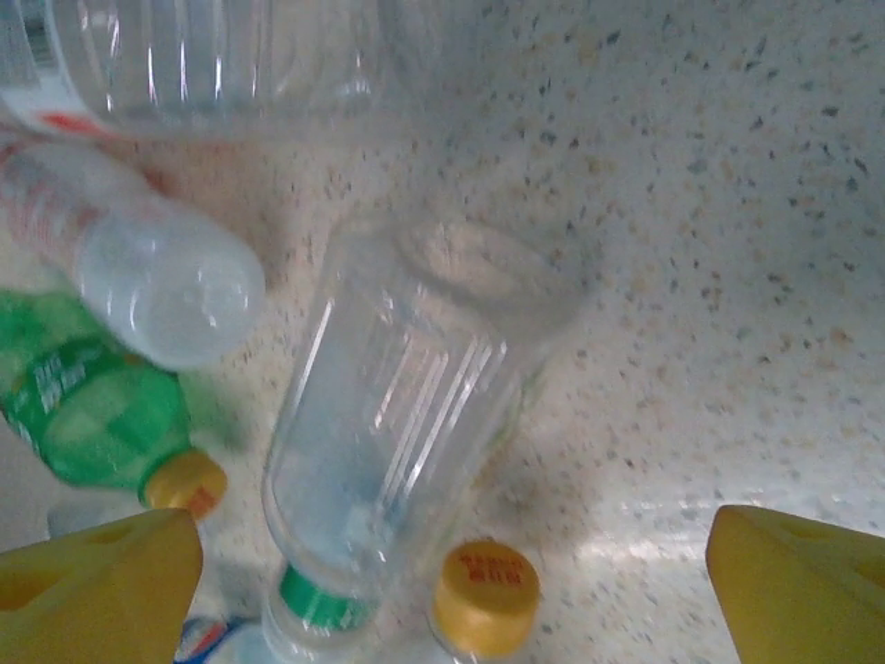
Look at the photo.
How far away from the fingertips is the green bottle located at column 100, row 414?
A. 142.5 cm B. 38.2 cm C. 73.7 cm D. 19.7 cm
D.
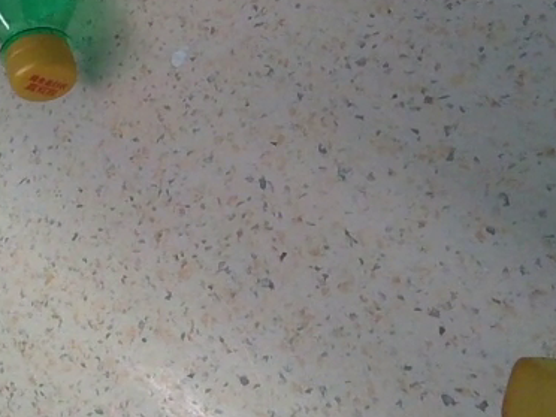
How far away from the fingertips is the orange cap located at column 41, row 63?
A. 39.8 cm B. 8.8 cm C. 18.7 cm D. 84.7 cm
C.
